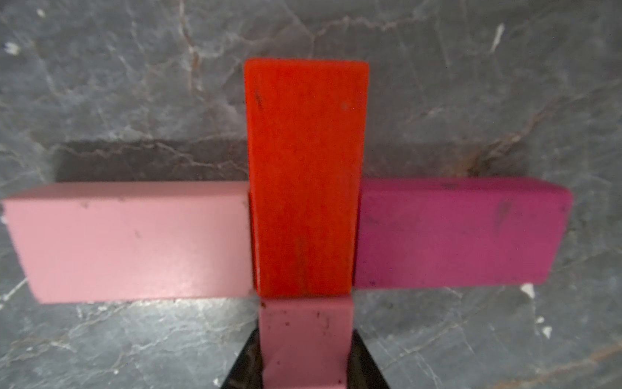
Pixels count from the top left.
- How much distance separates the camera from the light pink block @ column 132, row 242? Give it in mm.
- About 64 millimeters
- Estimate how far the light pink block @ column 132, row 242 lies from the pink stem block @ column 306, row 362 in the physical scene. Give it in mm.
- About 60 millimeters
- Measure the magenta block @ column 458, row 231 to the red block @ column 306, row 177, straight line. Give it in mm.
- About 45 millimeters
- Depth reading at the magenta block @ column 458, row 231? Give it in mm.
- About 70 millimeters
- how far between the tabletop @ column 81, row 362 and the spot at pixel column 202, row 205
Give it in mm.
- About 88 millimeters
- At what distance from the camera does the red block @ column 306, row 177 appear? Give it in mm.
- About 61 millimeters
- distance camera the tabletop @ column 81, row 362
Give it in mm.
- About 92 millimeters
